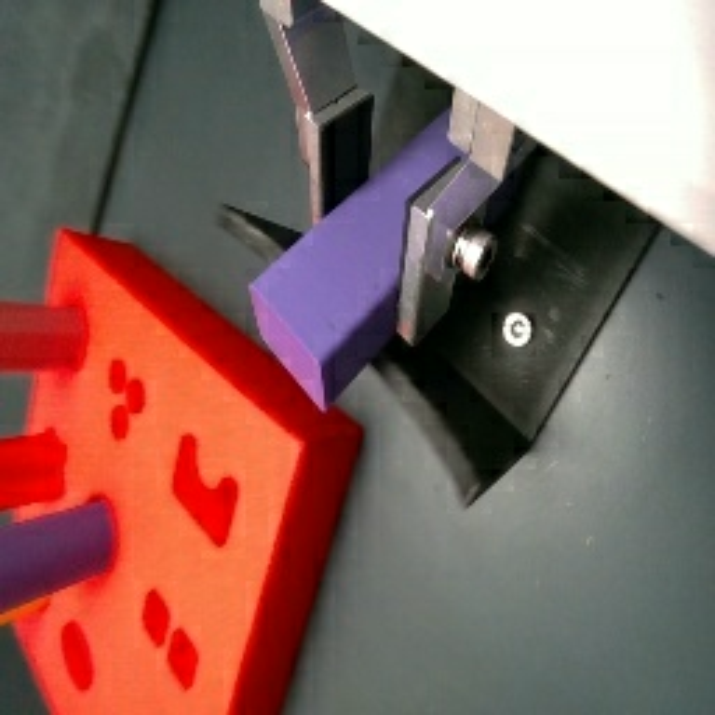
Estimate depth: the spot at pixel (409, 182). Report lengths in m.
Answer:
Looks like 0.169 meters.
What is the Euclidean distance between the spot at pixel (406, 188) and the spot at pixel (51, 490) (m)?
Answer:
About 0.269 meters apart.
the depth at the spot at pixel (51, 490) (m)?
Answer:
Looks like 0.282 meters.
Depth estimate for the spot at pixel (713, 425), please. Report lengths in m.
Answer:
The depth is 0.145 meters.
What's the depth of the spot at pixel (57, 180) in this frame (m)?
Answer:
It's 0.334 meters away.
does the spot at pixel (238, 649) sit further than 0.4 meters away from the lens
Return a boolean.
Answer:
false
